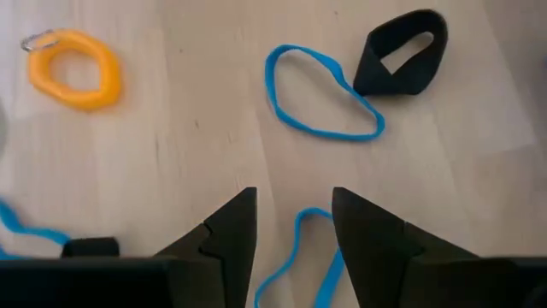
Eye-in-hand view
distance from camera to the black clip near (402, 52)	15.5 centimeters
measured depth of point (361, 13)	16.1 centimeters
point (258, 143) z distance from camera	15.0 centimeters
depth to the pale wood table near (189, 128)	15.3 centimeters
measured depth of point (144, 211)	14.6 centimeters
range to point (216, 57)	16.1 centimeters
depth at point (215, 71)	15.9 centimeters
